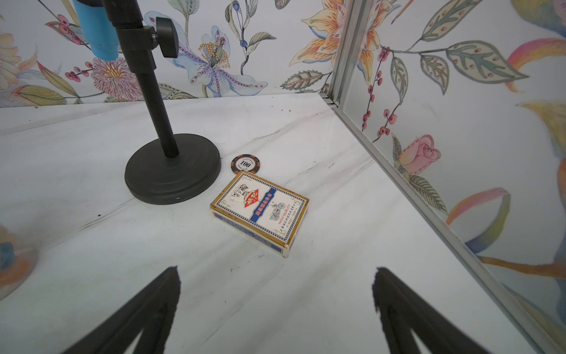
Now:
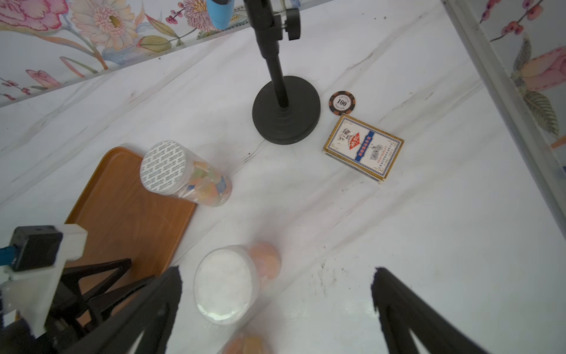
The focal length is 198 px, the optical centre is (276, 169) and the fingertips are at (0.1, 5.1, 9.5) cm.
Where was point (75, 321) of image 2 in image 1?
out of view
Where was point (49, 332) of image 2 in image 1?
out of view
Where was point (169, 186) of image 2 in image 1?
out of view
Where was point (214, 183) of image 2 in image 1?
out of view
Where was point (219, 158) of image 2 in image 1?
[39, 222]
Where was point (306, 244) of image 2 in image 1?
out of view
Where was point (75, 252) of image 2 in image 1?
out of view
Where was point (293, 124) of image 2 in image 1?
[178, 175]
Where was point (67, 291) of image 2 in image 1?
out of view
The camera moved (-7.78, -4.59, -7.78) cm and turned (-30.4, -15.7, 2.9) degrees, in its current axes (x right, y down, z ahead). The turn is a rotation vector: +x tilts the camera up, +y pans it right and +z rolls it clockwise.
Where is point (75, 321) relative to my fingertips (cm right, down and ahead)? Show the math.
Same point in image 1: out of view, so can't triangulate
Estimated depth ≈ 19.9 cm
Right of the camera ≈ -20.3 cm
Down from the camera ≈ 14.3 cm
Offset = (right, down, depth) - fingertips = (-20.3, 14.3, 19.9) - (0.1, 5.1, 9.5) = (-20.4, 9.2, 10.4) cm
Between the fingers? no
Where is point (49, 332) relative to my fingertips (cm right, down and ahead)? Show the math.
Same point in image 1: out of view, so can't triangulate
Estimated depth ≈ 18.4 cm
Right of the camera ≈ -21.1 cm
Down from the camera ≈ 14.2 cm
Offset = (right, down, depth) - fingertips = (-21.1, 14.2, 18.4) - (0.1, 5.1, 9.5) = (-21.2, 9.1, 8.9) cm
Between the fingers? no
